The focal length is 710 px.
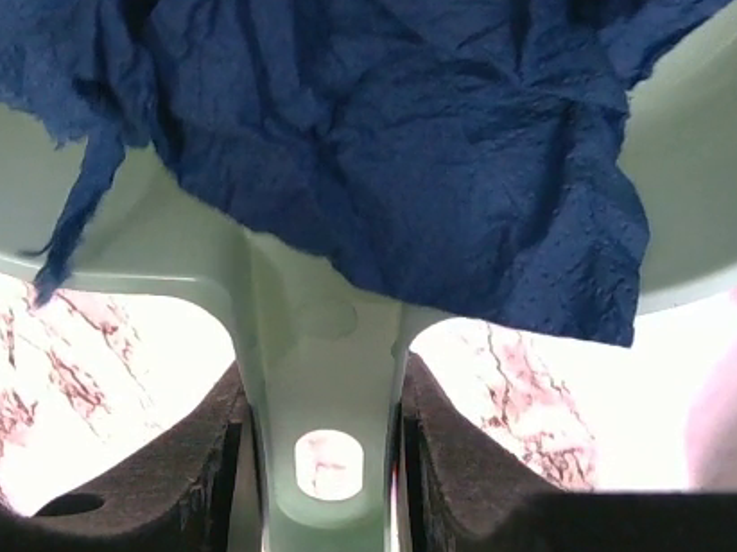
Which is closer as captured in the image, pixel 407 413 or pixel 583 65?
pixel 583 65

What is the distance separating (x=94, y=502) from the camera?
7.5cm

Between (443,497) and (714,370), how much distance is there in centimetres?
20.3

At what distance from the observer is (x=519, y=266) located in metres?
0.09

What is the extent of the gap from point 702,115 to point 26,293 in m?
0.19

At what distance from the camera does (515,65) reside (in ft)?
0.28

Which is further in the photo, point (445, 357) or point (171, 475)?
point (445, 357)

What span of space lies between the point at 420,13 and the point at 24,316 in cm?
18.5

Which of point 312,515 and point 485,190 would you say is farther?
point 312,515

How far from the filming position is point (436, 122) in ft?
0.28

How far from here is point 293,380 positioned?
11.3cm

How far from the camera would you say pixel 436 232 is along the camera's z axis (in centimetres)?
8.9

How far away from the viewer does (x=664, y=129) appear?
4.25 inches

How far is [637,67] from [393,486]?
0.08 metres

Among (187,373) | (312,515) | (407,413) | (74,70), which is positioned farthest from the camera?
(187,373)

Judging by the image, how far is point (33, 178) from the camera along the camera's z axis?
4.13 inches

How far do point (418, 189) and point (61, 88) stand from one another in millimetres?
45

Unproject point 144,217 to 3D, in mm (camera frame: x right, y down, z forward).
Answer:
(-33, -9, 103)

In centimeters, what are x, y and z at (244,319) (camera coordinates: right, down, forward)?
(-1.8, 0.6, 10.3)

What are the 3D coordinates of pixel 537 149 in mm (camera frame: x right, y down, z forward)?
(21, -16, 89)

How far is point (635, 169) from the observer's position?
0.11m

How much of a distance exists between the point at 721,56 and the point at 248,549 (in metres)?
0.10

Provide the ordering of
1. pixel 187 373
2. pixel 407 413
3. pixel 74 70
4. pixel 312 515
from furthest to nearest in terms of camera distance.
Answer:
pixel 187 373 → pixel 312 515 → pixel 407 413 → pixel 74 70
